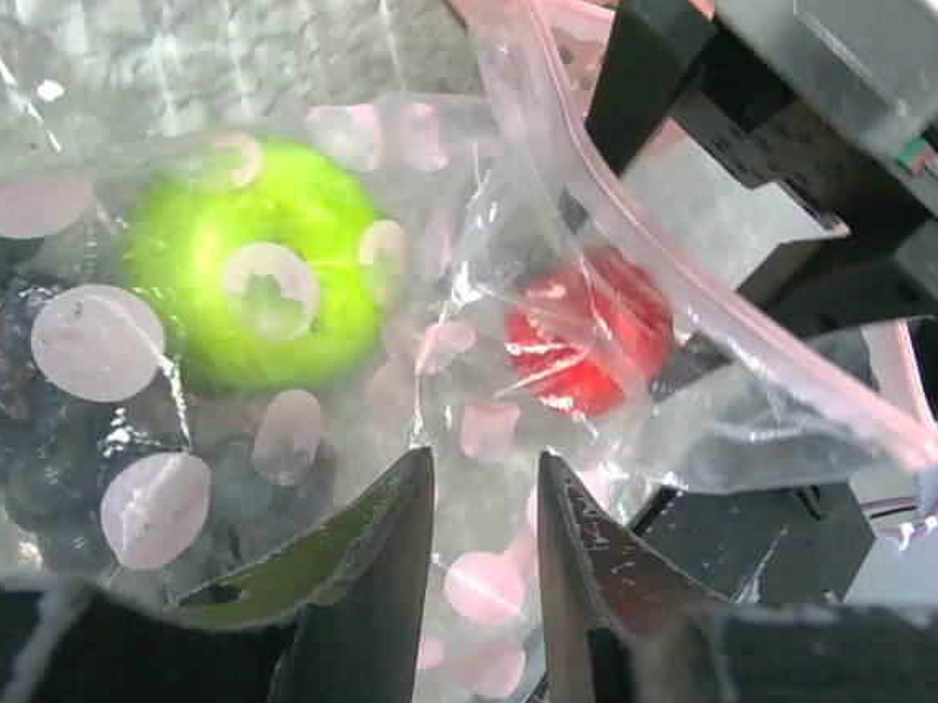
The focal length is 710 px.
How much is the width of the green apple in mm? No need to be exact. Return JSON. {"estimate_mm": 60}
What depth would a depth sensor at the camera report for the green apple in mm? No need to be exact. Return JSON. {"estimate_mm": 177}
